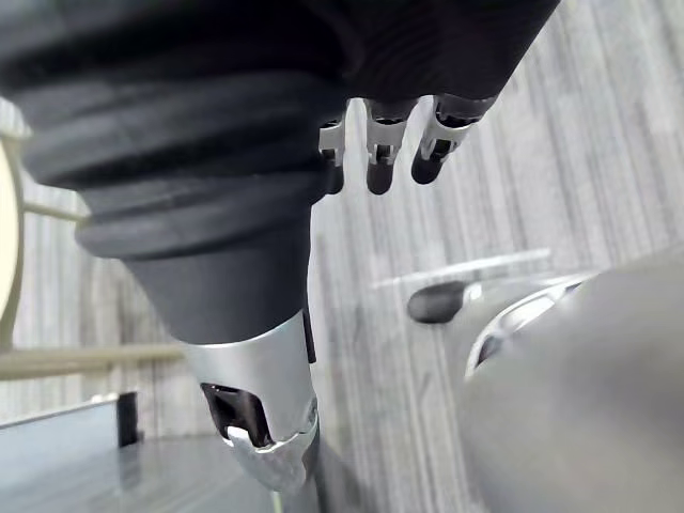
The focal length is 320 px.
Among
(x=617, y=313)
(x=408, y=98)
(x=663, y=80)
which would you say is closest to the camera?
(x=408, y=98)

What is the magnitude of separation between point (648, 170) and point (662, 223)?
0.09 metres

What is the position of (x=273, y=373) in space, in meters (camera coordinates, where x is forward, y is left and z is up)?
(0.074, 0.014, -0.024)

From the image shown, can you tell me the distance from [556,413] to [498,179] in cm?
50.8

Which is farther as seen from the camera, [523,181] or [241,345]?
[523,181]

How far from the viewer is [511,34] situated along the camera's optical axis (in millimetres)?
66

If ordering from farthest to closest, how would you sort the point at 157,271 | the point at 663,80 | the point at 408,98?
the point at 663,80
the point at 408,98
the point at 157,271

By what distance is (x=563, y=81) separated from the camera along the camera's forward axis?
555 mm

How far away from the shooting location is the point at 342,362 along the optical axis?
65.7cm

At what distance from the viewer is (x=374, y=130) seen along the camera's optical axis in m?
0.14

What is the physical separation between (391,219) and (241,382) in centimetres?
60.7

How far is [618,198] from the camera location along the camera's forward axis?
505 mm

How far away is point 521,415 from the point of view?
0.18 metres

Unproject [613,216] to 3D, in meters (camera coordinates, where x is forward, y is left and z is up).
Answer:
(0.504, -0.438, 0.080)

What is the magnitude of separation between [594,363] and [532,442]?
5.1cm

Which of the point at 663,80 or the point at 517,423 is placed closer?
the point at 517,423

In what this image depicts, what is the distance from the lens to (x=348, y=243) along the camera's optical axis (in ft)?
2.24

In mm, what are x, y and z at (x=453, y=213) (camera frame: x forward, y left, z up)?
(603, -224, 101)

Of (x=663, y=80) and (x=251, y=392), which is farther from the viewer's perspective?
(x=663, y=80)

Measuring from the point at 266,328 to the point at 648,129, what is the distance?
0.70 m

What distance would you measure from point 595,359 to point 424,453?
19.80 inches

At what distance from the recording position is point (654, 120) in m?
0.50

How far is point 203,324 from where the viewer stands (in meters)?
0.07
